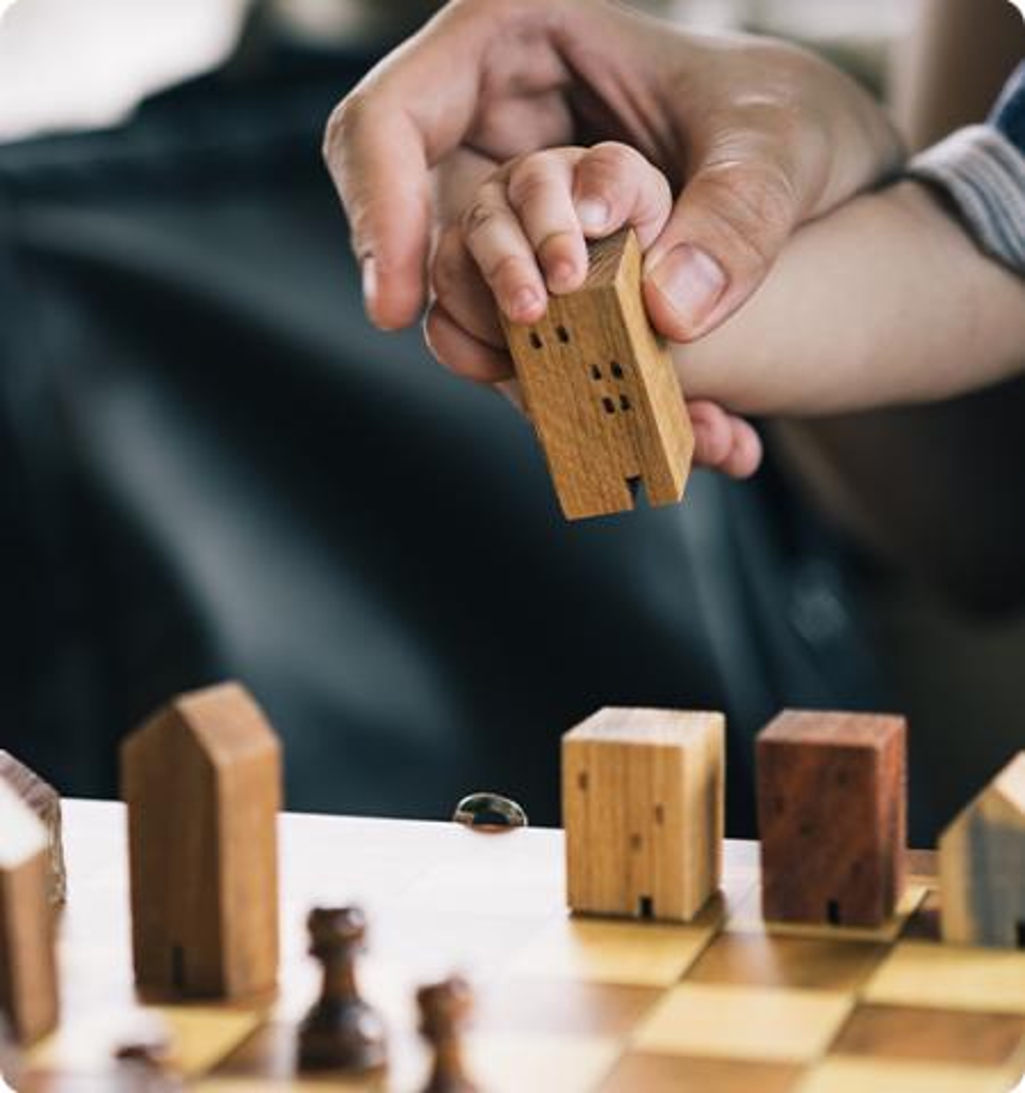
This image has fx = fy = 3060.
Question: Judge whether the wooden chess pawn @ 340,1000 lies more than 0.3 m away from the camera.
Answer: Yes.

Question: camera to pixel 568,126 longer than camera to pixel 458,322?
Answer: Yes.

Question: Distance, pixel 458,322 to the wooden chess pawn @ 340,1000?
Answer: approx 0.187 m

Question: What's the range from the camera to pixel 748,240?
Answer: That's 0.735 m.

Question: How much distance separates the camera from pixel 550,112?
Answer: Its depth is about 0.846 m.

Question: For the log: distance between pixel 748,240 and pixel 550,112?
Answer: Somewhere around 0.129 m.

